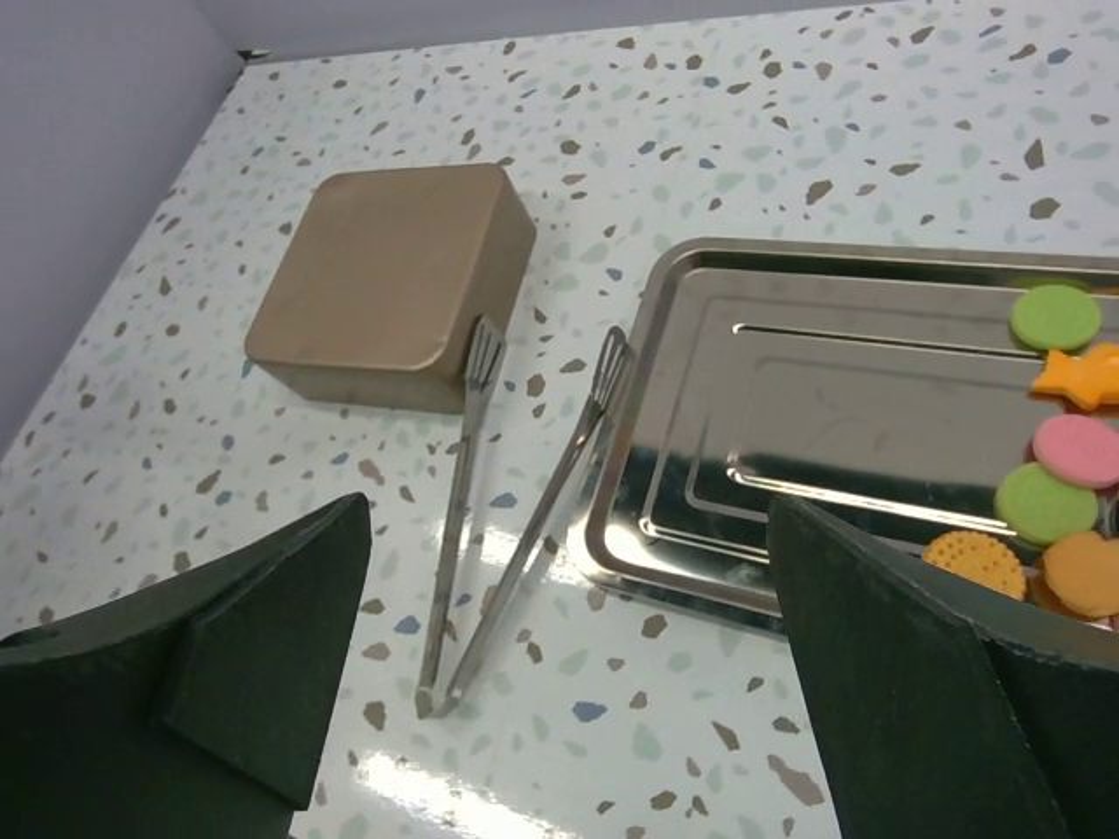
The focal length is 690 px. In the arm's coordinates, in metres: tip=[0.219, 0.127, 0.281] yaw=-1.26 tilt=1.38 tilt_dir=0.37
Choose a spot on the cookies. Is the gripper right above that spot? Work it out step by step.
Cookies: at (1067, 472)
Going straight down, the gripper lands at: (730, 686)
Gap right in the image ≈ 0.185 m
Gap up in the image ≈ 0.093 m
Image right, in the arm's axes = (cos(yaw), sin(yaw)) = (cos(-1.26), sin(-1.26)) = (0.306, -0.952)
Image up, in the arm's axes = (-sin(yaw), cos(yaw)) = (0.952, 0.306)
Move = gap right × image right + gap up × image up = 0.185 × (0.306, -0.952) + 0.093 × (0.952, 0.306) = (0.145, -0.148) m
Goal = tip + move = (0.219, 0.127) + (0.145, -0.148) = (0.364, -0.021) m
Length of the move = √(0.145² + (-0.148)²) = 0.207 m
Lined up (within 0.02 m)? 0.207 ≥ 0.02, so no
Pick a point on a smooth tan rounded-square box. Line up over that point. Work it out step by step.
Smooth tan rounded-square box: at (394, 263)
Going straight down, the gripper lands at: (730, 686)
Gap right in the image ≈ -0.201 m
Gap up in the image ≈ 0.293 m
Image right, in the arm's axes = (cos(yaw), sin(yaw)) = (cos(-1.26), sin(-1.26)) = (0.306, -0.952)
Image up, in the arm's axes = (-sin(yaw), cos(yaw)) = (0.952, 0.306)
Move = gap right × image right + gap up × image up = -0.201 × (0.306, -0.952) + 0.293 × (0.952, 0.306) = (0.217, 0.281) m
Goal = tip + move = (0.219, 0.127) + (0.217, 0.281) = (0.436, 0.408) m
Length of the move = √(0.217² + 0.281²) = 0.355 m
Already lined up (within 0.02 m)? 0.355 ≥ 0.02, so no
